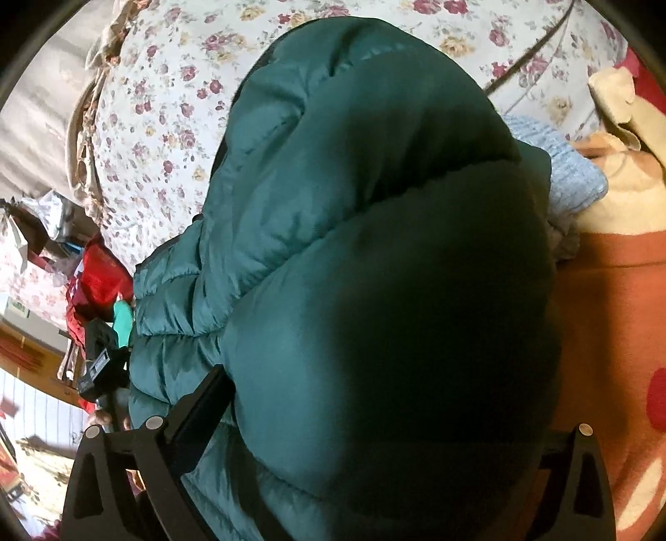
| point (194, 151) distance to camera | 28 cm |
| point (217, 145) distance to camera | 26 cm |
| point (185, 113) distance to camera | 24 cm |
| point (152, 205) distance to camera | 41 cm |
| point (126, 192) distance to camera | 42 cm |
